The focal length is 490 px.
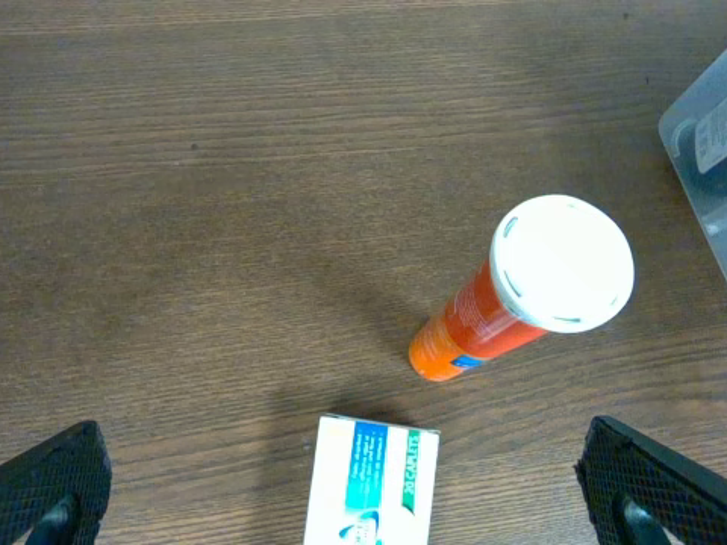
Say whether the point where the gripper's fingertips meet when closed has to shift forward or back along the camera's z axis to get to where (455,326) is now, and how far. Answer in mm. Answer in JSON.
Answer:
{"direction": "forward", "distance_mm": 72}

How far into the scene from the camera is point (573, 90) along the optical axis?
0.309 m

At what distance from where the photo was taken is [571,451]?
0.775 ft

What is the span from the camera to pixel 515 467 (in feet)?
0.761

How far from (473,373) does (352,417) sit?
0.064 m

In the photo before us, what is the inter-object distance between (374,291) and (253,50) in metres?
0.170

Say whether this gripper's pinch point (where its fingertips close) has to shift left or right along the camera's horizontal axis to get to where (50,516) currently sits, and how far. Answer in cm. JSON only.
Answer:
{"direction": "left", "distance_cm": 4.7}

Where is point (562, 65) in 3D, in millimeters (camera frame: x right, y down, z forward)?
(127, -132, 315)

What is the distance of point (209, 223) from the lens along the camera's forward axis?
26.0cm

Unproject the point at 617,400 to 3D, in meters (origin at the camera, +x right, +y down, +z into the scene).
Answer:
(0.126, 0.064, 0.246)

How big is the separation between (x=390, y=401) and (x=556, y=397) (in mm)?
83

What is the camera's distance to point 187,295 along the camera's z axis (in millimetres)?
246

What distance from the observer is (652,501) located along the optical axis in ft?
0.249

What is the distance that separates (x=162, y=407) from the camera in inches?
8.96

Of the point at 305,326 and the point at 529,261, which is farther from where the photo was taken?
the point at 305,326

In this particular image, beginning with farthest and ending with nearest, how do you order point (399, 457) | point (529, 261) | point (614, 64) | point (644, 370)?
1. point (614, 64)
2. point (644, 370)
3. point (399, 457)
4. point (529, 261)

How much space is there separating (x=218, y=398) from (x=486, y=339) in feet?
0.455

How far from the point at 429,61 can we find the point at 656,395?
22.9 centimetres

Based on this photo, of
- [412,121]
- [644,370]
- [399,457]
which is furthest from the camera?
[412,121]

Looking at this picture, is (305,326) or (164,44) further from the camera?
(164,44)

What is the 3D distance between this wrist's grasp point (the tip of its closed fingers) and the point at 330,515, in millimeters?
115

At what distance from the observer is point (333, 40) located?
308 mm

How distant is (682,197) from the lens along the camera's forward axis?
0.289 metres

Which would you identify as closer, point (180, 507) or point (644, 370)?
point (180, 507)

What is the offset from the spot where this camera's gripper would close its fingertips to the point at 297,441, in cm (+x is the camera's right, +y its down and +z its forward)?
(-2.7, 4.5, 13.3)

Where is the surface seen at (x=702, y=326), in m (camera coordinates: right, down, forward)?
(0.179, 0.028, 0.263)

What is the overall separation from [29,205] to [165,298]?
0.094 metres
